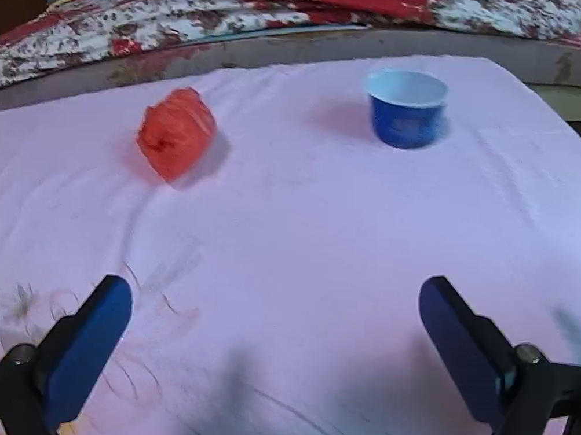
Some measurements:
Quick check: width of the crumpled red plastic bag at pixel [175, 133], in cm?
The width across the crumpled red plastic bag at pixel [175, 133] works out to 7.2 cm.
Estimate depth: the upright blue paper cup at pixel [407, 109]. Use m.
Relative to the camera, the upright blue paper cup at pixel [407, 109] sits at a depth of 0.287 m.
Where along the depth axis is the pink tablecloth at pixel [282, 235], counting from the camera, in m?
The pink tablecloth at pixel [282, 235] appears at a camera distance of 0.254 m.
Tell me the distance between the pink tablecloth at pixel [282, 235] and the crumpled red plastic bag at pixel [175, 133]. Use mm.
The pink tablecloth at pixel [282, 235] and the crumpled red plastic bag at pixel [175, 133] sit about 120 mm from each other.
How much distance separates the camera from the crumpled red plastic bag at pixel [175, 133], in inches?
Seen from the camera, the crumpled red plastic bag at pixel [175, 133] lies at a depth of 11.2 in.
